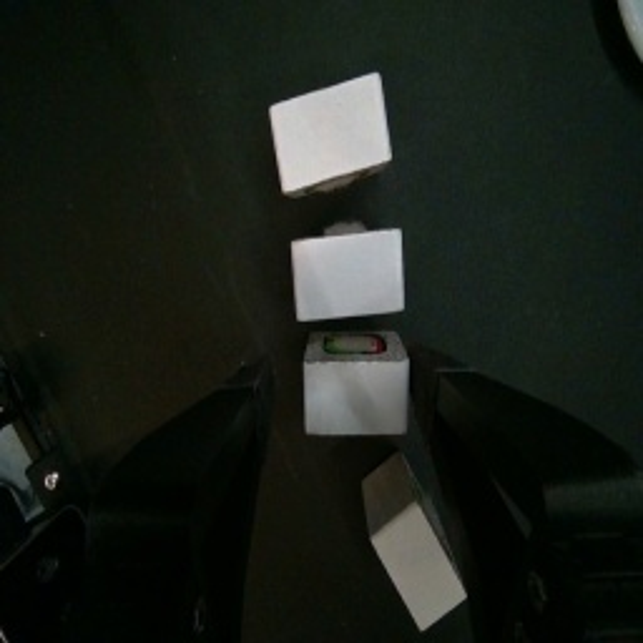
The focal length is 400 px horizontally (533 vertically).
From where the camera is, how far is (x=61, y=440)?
0.590 feet

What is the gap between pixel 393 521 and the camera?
0.142 meters

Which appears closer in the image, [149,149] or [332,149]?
[332,149]

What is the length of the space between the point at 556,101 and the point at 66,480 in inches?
9.73

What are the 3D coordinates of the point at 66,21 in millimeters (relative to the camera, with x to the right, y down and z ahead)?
(-106, -92, 161)

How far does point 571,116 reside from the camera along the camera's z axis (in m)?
0.158

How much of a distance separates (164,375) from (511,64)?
17.5 cm

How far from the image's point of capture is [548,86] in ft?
0.516

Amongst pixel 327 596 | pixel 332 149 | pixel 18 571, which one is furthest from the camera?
pixel 327 596

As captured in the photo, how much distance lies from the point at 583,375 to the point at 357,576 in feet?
0.394

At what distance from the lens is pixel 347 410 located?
129 mm

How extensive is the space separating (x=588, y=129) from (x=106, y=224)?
0.203 m

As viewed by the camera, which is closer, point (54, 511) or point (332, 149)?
point (332, 149)

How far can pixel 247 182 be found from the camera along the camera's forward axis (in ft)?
0.540

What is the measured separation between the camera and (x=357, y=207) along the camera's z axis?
164mm

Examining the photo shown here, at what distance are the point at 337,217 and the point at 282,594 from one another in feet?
0.432

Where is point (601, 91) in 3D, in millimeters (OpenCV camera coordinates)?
(112, -69, 157)

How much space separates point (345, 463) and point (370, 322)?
0.049 meters

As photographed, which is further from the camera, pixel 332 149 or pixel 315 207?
pixel 315 207

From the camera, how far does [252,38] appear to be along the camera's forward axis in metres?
0.159

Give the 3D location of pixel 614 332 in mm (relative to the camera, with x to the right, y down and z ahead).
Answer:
(123, 4, 166)

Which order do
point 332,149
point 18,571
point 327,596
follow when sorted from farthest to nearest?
point 327,596 > point 18,571 > point 332,149

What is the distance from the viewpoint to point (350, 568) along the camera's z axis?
181 mm
